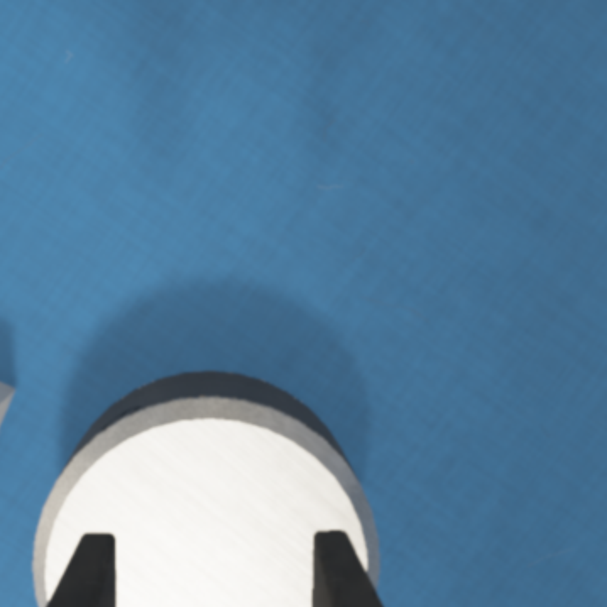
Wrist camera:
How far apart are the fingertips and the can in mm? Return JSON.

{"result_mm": 58}

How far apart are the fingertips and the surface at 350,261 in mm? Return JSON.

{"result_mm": 108}

